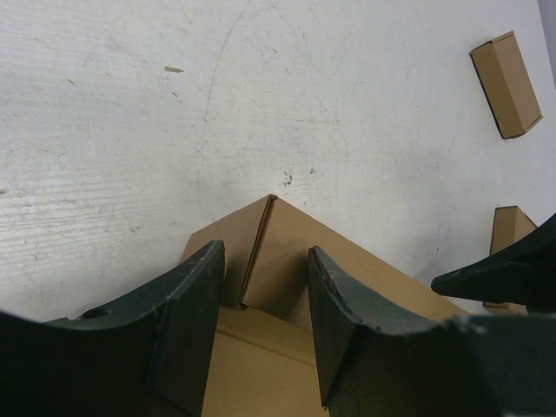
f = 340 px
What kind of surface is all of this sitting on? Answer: A scuffed, pale grey or white surface
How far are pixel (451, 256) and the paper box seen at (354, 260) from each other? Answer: That's roughly 25.3 centimetres.
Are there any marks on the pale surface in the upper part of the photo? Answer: Yes, it has a thin, faint scratch line, a small brownish smudge and a few dark specks.
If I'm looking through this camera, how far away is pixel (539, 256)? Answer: The camera is 25.7 centimetres from pixel (539, 256).
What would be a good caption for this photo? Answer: Dark gripper fingers close in on a brown cardboard box, with more small boxes off to the right.
